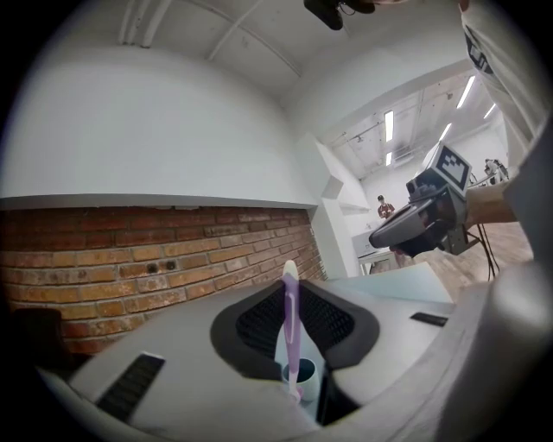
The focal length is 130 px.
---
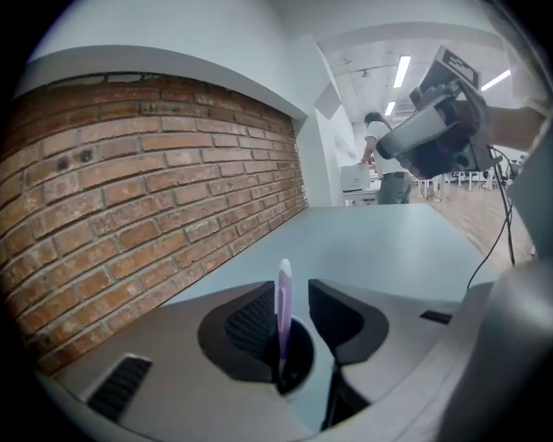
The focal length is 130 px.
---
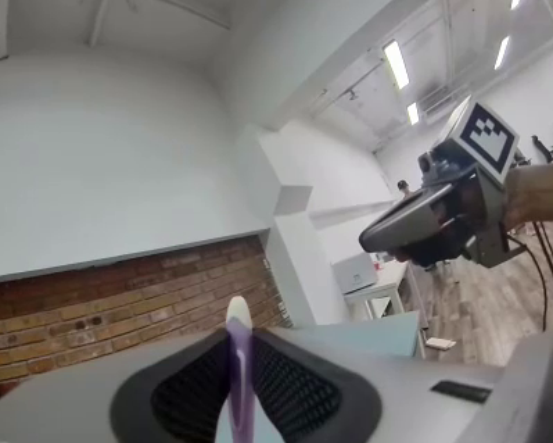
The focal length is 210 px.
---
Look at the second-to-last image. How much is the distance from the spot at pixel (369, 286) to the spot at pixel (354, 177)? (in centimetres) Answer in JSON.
{"value_cm": 122}

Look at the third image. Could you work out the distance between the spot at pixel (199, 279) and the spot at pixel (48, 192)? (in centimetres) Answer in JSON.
{"value_cm": 83}

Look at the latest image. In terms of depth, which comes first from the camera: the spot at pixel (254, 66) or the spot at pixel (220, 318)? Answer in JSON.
{"value": "spot at pixel (220, 318)"}

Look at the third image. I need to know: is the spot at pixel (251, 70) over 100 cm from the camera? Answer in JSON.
{"value": true}

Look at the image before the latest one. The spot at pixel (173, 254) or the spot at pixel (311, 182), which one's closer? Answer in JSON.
{"value": "spot at pixel (173, 254)"}

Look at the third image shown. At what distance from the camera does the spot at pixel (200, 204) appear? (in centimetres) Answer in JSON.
{"value_cm": 108}

